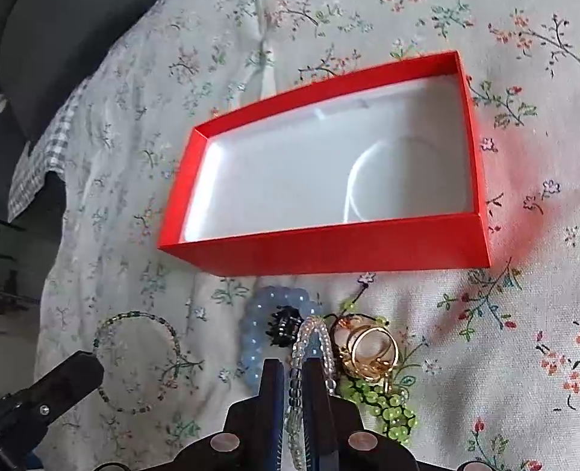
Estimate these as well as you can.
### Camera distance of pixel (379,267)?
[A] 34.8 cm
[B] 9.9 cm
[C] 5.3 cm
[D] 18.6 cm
[D] 18.6 cm

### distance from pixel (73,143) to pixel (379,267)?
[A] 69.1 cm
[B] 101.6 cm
[A] 69.1 cm

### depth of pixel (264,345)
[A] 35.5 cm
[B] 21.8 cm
[B] 21.8 cm

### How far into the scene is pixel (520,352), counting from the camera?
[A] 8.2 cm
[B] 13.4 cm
[B] 13.4 cm

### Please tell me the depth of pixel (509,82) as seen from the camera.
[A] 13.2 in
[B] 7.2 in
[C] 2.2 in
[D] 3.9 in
[B] 7.2 in

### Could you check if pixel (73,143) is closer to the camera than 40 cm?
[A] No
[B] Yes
[A] No

